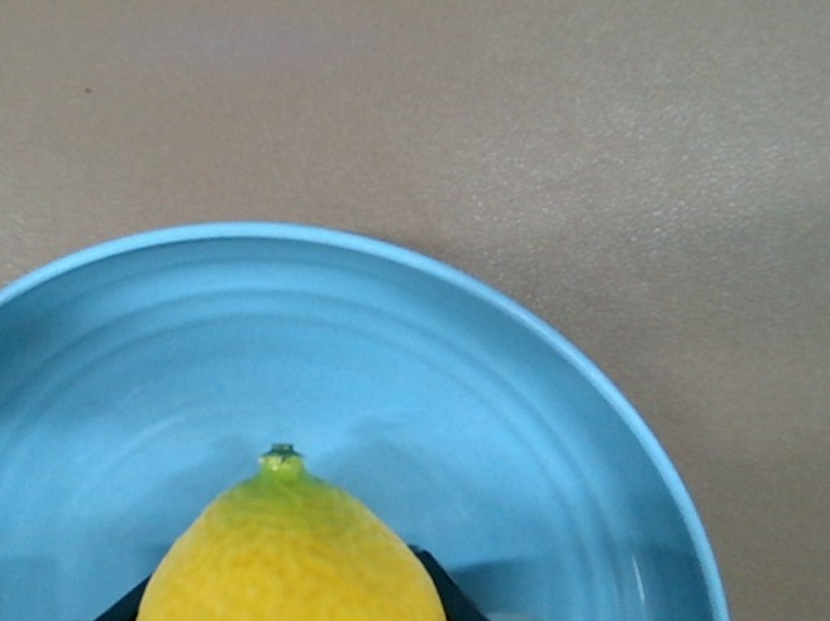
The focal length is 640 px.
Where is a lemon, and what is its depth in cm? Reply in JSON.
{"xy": [291, 615], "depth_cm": 9.9}
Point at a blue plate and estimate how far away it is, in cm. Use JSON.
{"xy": [19, 481], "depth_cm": 15.3}
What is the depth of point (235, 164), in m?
0.154
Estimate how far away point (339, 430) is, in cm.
15.0
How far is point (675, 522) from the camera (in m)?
0.134
